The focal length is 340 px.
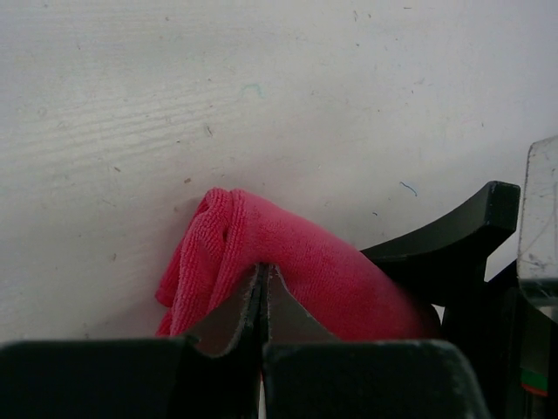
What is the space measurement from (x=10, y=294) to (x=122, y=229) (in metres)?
0.05

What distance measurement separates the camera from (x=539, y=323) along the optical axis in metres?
0.10

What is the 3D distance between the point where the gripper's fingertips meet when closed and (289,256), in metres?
0.01

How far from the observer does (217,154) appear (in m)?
0.18

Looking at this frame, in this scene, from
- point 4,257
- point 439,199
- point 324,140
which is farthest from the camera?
point 439,199

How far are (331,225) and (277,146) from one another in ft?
0.21

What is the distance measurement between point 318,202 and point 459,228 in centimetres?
10.0

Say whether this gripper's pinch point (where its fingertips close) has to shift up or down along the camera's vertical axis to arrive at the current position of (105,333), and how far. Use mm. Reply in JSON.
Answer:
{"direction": "down", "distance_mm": 31}

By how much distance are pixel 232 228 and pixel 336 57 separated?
0.15 meters

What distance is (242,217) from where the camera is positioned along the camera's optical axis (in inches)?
5.70

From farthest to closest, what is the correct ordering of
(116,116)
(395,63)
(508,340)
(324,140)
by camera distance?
(395,63)
(324,140)
(116,116)
(508,340)

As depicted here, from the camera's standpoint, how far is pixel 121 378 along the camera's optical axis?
3.1cm

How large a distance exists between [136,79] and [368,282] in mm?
145

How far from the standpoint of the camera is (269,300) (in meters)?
0.10

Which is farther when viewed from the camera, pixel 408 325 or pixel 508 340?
pixel 408 325

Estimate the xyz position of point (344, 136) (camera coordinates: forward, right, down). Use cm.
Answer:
(23.3, 4.1, -5.2)

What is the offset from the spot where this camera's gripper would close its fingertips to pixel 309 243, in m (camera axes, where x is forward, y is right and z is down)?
(0.007, 0.019, -0.010)

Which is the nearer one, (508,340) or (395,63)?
(508,340)

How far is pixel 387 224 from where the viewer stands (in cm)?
25.9

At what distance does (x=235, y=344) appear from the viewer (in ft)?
0.22

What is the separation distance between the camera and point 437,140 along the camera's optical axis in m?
0.29

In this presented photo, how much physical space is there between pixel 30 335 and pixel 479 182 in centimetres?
36.7

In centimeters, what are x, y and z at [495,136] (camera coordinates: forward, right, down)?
(35.3, 22.1, -7.9)

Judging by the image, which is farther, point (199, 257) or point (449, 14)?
point (449, 14)

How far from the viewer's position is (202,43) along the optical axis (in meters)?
0.18

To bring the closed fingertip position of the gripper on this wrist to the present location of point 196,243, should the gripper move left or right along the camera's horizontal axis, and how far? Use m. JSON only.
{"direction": "left", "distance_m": 0.027}

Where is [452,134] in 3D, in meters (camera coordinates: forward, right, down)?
(0.307, 0.152, -0.070)
